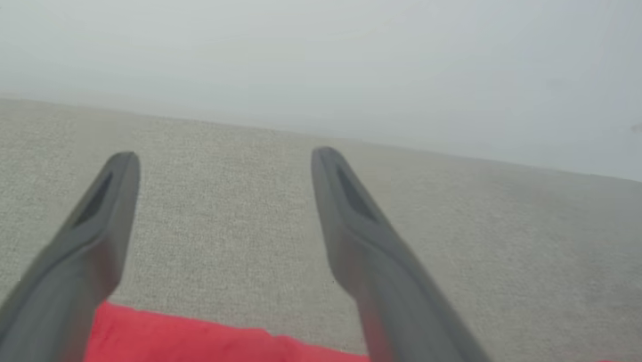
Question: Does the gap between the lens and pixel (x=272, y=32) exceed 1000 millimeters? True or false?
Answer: False.

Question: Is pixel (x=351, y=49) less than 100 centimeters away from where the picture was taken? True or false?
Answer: True.

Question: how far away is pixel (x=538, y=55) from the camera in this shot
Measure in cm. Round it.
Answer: 73 centimeters or so.

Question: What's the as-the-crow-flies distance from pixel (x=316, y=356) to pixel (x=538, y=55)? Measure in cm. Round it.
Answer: The distance is about 66 centimeters.

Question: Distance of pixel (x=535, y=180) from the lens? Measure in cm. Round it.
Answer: Somewhere near 56 centimeters.

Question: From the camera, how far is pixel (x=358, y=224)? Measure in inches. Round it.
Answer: Looks like 3 inches.

